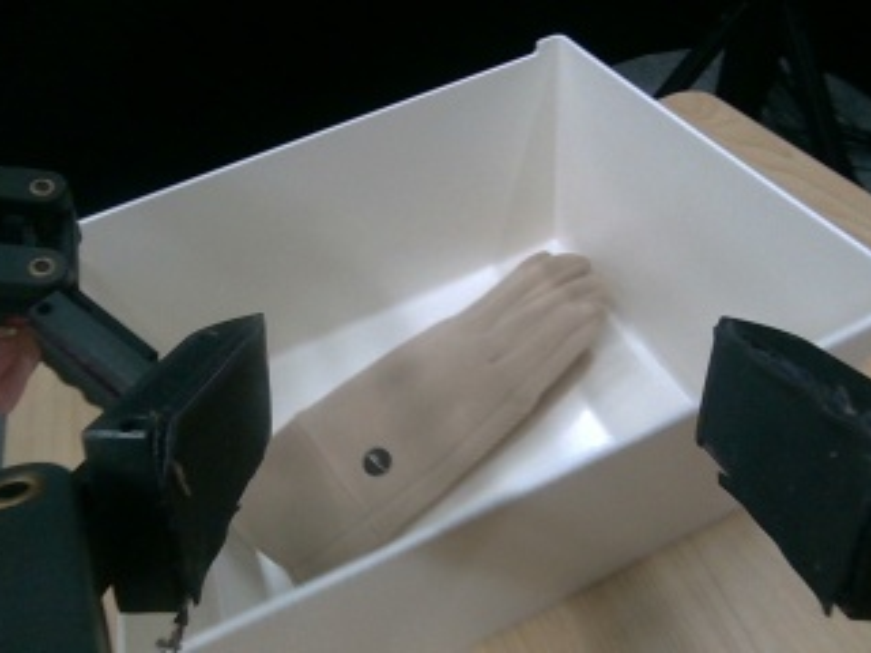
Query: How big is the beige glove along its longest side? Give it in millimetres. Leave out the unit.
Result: 234
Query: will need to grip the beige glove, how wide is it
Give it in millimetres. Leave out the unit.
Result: 80
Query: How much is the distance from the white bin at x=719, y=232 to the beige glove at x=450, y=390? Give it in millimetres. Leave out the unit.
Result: 151
